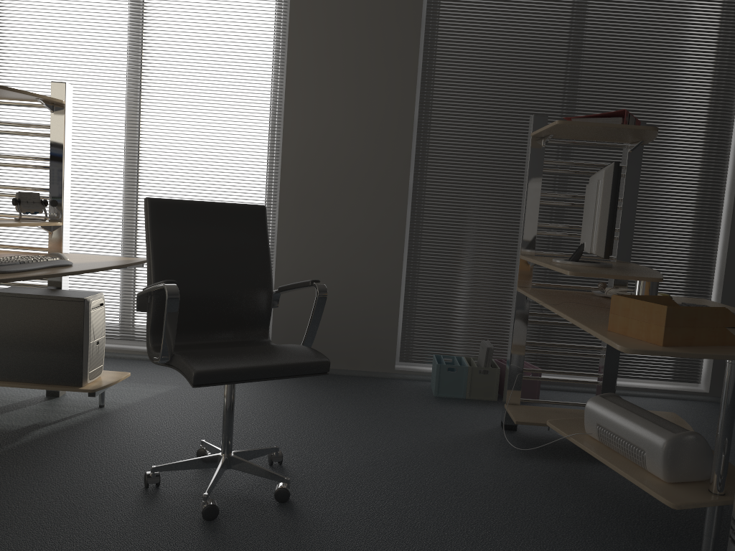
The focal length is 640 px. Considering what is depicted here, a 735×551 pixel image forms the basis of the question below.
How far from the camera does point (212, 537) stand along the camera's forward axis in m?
2.00

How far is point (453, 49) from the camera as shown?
154 inches

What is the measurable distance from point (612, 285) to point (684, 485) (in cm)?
133

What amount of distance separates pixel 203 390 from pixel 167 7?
234cm

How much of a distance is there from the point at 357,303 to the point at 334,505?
186 centimetres

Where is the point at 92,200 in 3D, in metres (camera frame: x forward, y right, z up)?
(4.06, -1.75, 0.48)

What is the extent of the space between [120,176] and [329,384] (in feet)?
6.32

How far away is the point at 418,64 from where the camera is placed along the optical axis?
152 inches

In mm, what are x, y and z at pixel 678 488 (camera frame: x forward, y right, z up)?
(1942, 949, -652)

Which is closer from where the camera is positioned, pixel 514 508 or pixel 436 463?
pixel 514 508

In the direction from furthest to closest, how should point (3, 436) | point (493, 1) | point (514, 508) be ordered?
point (493, 1) → point (3, 436) → point (514, 508)

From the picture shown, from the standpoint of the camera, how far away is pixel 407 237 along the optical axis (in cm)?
411

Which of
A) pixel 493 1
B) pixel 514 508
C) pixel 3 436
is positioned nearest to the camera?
pixel 514 508

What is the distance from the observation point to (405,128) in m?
3.90

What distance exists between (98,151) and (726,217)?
396 centimetres

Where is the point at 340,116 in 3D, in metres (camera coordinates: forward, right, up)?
(3.90, -0.17, 0.98)

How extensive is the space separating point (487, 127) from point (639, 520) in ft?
8.07

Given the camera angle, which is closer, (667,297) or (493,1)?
(667,297)

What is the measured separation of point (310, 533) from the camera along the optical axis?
2.07 metres

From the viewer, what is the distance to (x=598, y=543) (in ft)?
7.02

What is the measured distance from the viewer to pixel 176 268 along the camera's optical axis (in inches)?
93.5

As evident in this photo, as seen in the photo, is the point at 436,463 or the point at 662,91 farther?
the point at 662,91

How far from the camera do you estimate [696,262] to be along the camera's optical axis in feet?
13.2
